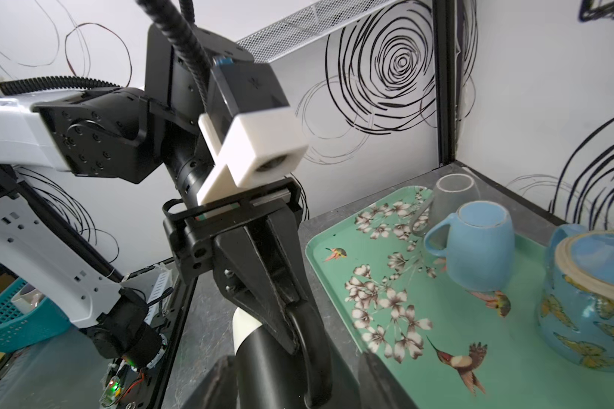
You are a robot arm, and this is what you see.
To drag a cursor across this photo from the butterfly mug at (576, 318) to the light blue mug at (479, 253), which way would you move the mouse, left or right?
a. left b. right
a.
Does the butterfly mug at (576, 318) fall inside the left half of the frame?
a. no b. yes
a.
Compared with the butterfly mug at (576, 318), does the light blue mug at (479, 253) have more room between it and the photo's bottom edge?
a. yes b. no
a.
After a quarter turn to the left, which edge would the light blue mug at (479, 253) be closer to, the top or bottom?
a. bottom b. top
b.
